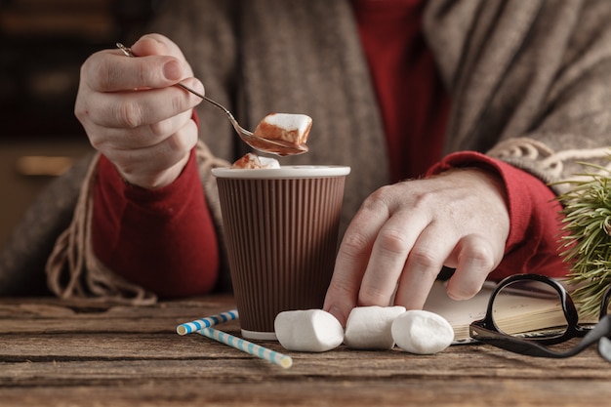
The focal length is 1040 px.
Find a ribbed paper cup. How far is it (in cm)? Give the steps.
Position in the image: (280, 238)
Edges: (264, 338), (292, 166)
Size in pixels = √((292 - 264)² + (338 - 166)²) = 174 px
Actual size ≈ 11.0 cm
Depth = focal length · actual size / size in pixels = 1040 · 11.0 / 174 = 65.7 cm
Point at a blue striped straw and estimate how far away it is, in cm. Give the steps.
Position in the image: (248, 346)
Edges: (200, 329), (292, 364)
Size in pixels = √((292 - 200)² + (364 - 329)²) = 98 px
Actual size ≈ 5.8 cm
Depth = focal length · actual size / size in pixels = 1040 · 5.8 / 98 = 61.6 cm
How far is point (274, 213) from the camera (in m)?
0.65
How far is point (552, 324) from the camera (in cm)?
67.7
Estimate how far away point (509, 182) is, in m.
0.74
